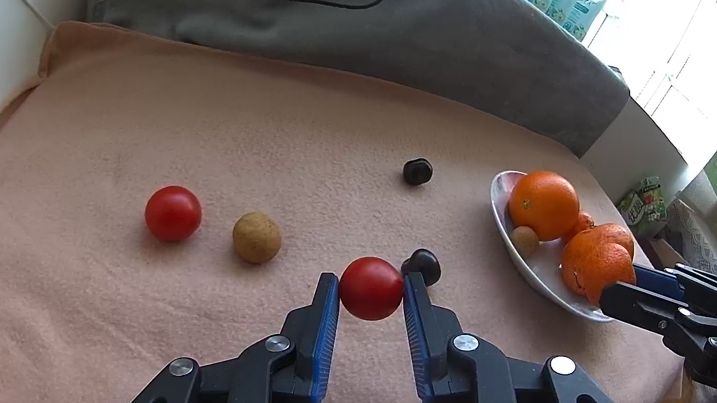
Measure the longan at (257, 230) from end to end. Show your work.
True size ≈ 2.9 cm
Endpoints: (257, 211), (257, 264)
Size in pixels = 264 - 211 = 53 px
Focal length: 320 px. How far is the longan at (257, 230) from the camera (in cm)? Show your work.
Distance = focal length * true size / size in pixels = 320 * 2.9 / 53 = 17.5 cm
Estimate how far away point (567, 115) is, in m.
0.471
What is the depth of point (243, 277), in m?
0.161
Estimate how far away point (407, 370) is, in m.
0.155
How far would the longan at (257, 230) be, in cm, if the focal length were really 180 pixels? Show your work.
Distance = focal length * true size / size in pixels = 180 * 2.9 / 53 = 9.8 cm
